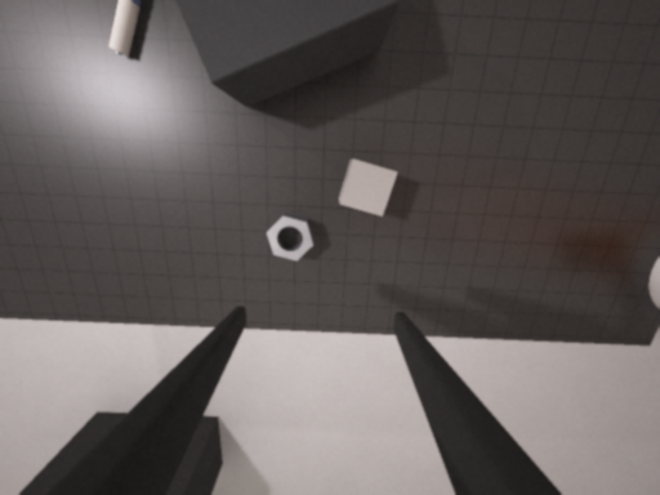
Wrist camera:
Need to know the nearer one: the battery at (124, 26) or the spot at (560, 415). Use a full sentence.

Between the battery at (124, 26) and the spot at (560, 415), the lens is nearest to the battery at (124, 26).

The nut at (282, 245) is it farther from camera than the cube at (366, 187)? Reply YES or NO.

YES.

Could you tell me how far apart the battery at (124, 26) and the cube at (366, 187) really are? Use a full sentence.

Going straight from the battery at (124, 26) to the cube at (366, 187) covers 0.19 m.

